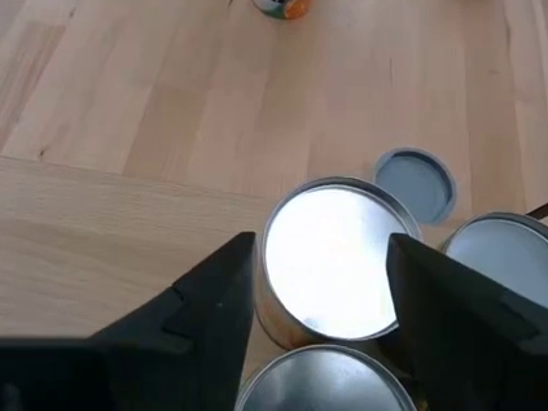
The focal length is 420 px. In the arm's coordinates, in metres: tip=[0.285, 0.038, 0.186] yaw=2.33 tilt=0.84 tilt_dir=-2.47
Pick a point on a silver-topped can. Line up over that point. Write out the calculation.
Silver-topped can: at (329, 262)
Where the gripper would land: (295, 293)
Error right in the picture ≈ 0.014 m
Error up in the picture ≈ 0.013 m
Picture right, in the arm's axes = (cos(yaw), sin(yaw)) = (cos(2.33), sin(2.33)) = (-0.688, 0.725)
Picture up, in the arm's axes = (-sin(yaw), cos(yaw)) = (-0.725, -0.688)
Move = error right · picture right + error up · picture up = 0.014 · (-0.688, 0.725) + 0.013 · (-0.725, -0.688) = (-0.019, 0.001) m
Goal = tip + move = (0.285, 0.038) + (-0.019, 0.001) = (0.266, 0.039) m
Length of the move = √((-0.019)² + 0.001²) = 0.019 m
Lined up before moving (within 0.02 m)? 0.019 < 0.02, so yes
